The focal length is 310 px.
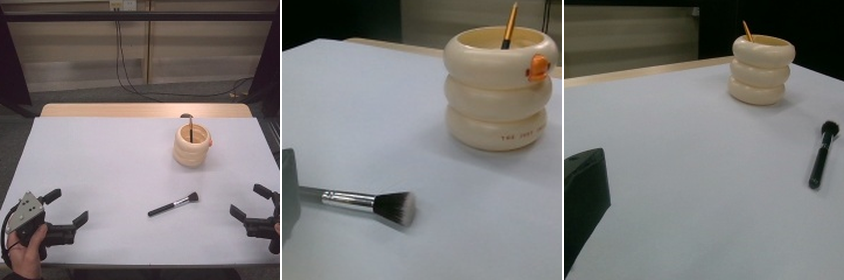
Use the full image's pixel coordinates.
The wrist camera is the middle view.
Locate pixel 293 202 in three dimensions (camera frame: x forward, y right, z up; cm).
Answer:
(8.3, -3.5, -1.7)

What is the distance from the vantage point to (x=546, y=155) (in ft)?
0.965

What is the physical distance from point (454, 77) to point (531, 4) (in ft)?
4.475

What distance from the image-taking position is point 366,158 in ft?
1.008

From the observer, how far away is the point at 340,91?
0.452m

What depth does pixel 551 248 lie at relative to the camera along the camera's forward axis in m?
0.208

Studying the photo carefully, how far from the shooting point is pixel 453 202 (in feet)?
0.817

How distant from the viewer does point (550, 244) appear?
21.0cm

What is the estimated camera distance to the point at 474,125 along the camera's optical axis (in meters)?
0.293

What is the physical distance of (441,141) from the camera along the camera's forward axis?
12.80 inches

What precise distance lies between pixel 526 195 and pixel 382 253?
4.87 inches

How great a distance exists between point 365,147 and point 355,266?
14.3 cm

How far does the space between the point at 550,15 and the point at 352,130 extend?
4.463 feet

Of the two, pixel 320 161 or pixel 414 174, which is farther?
pixel 320 161

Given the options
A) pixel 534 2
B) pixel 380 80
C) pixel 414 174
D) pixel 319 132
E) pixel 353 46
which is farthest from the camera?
pixel 534 2

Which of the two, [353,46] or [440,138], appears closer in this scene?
[440,138]

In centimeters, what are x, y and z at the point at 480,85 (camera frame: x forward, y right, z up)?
(26.9, 5.0, 4.7)
